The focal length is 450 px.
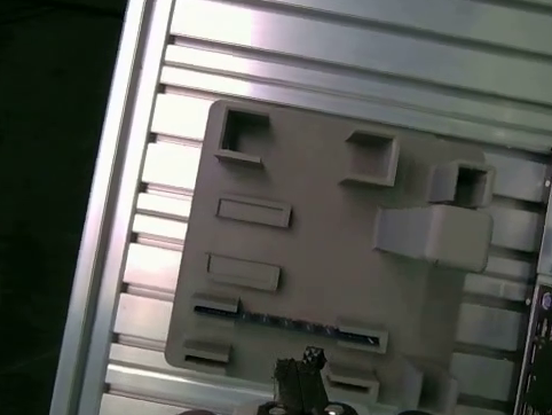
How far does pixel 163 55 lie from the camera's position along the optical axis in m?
0.355

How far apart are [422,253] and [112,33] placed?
3.750 feet

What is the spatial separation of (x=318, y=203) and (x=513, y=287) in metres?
0.169

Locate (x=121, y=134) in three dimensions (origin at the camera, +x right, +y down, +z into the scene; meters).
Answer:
(-0.121, -0.057, 0.354)

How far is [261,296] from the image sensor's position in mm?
346

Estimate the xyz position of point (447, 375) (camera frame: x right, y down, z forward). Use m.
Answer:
(0.121, 0.118, 0.322)

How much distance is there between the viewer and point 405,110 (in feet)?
1.173

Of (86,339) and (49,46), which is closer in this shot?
(86,339)

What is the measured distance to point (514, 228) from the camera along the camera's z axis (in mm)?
359

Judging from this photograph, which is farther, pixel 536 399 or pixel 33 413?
pixel 33 413

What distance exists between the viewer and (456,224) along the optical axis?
0.211m

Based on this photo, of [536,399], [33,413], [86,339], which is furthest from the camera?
[33,413]

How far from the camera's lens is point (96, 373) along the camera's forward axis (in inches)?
13.79

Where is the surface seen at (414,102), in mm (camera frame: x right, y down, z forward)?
(109, -83, 358)

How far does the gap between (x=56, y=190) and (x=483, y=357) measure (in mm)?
1071

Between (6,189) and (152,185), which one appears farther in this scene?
(6,189)

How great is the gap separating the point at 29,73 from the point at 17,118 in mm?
119

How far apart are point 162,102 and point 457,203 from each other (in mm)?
240

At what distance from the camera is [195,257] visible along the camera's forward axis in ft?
1.133

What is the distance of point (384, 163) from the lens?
0.327 metres

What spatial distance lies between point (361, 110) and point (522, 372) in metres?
0.233

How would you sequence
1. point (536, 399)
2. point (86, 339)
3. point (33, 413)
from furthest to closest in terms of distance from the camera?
point (33, 413) > point (86, 339) > point (536, 399)

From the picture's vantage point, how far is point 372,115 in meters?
0.357
